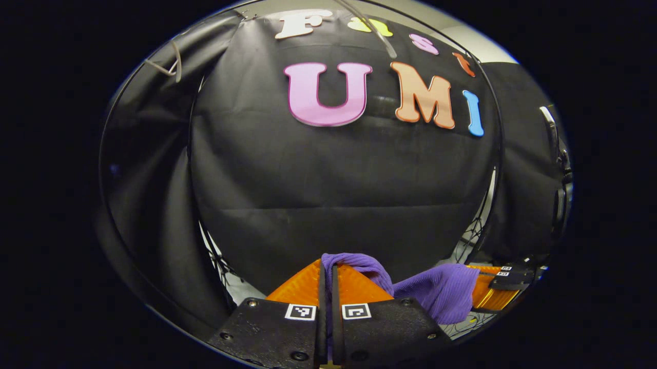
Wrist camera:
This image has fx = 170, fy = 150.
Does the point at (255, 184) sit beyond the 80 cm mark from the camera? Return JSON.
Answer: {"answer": false}
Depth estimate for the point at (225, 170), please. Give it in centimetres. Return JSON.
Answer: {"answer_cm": 43.0}
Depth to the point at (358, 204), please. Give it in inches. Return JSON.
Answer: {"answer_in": 19.9}
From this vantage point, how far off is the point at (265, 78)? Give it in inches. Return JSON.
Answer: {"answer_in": 16.4}
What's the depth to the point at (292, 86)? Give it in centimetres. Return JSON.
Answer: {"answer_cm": 43.6}
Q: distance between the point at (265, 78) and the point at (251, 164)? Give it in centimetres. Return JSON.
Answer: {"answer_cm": 35.0}
